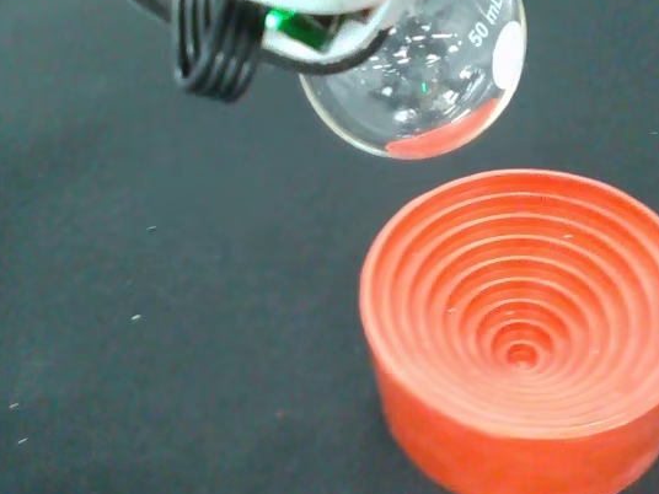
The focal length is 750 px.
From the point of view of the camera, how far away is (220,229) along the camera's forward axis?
31.8cm

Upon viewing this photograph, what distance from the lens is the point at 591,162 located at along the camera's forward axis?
31.7cm

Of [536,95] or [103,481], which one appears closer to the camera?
[103,481]

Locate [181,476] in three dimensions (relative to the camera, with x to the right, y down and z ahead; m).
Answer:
(-0.048, 0.075, 0.248)

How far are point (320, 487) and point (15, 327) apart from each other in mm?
138

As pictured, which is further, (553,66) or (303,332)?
(553,66)

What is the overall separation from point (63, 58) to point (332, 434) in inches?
10.73

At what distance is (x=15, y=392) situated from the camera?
27.7 cm

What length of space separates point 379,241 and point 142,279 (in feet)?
0.375

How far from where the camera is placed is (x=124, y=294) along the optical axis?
0.988 feet

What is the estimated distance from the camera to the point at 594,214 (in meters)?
0.237

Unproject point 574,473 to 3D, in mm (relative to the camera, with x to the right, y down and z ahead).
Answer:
(66, 61, 202)

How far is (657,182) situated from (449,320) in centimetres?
12.6

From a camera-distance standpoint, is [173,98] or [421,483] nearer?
[421,483]

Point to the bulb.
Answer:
[417,70]

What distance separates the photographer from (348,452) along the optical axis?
0.807 ft

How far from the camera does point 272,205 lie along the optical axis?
1.060 feet

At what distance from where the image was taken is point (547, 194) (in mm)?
243
